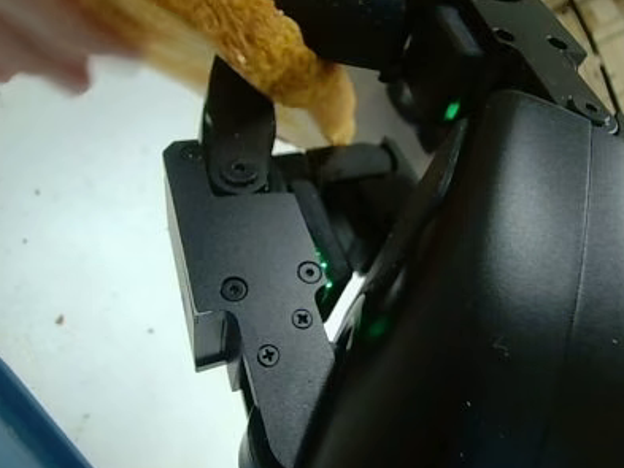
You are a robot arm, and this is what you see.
| range to the spot at pixel (127,197) | 30.7 cm. |
| depth of the spot at pixel (3,216) | 24.3 cm. |
| the spot at pixel (130,354) distance from viewpoint | 27.5 cm. |
